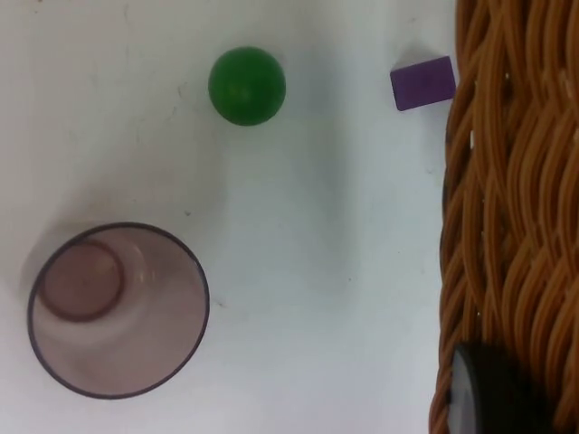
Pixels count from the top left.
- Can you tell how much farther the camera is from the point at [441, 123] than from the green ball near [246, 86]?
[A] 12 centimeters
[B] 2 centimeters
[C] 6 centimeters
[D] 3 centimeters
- [A]
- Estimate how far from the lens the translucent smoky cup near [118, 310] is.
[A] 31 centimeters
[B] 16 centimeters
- [A]
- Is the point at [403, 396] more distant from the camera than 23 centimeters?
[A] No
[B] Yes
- [B]
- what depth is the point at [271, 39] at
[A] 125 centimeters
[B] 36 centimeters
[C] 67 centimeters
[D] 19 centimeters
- [B]
